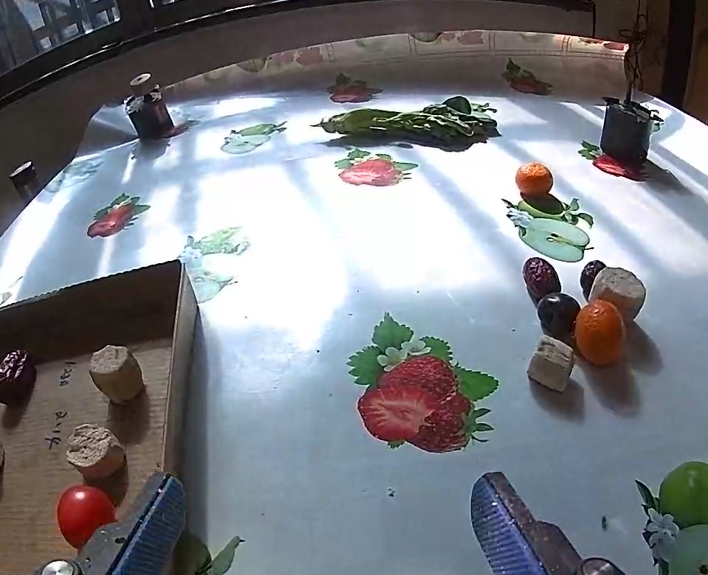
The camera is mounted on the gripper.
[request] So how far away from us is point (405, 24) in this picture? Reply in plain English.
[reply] Point (405, 24) lies at roughly 44.2 inches from the camera.
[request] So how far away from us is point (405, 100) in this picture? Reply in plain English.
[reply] Point (405, 100) lies at roughly 22.5 inches from the camera.
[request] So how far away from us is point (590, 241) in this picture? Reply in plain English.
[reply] Point (590, 241) lies at roughly 12.4 inches from the camera.
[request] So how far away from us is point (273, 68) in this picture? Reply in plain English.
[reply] Point (273, 68) lies at roughly 24.9 inches from the camera.
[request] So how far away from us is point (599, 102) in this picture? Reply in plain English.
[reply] Point (599, 102) lies at roughly 22.4 inches from the camera.
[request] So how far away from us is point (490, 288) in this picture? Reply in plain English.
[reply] Point (490, 288) lies at roughly 11.1 inches from the camera.
